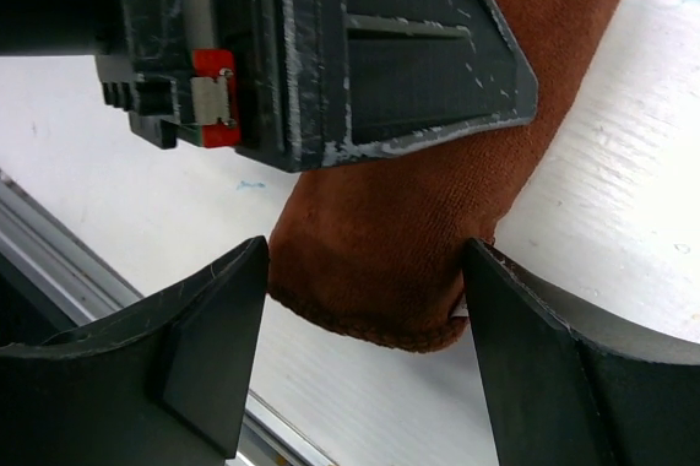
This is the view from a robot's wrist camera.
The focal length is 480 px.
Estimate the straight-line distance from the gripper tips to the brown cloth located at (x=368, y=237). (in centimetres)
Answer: 1.0
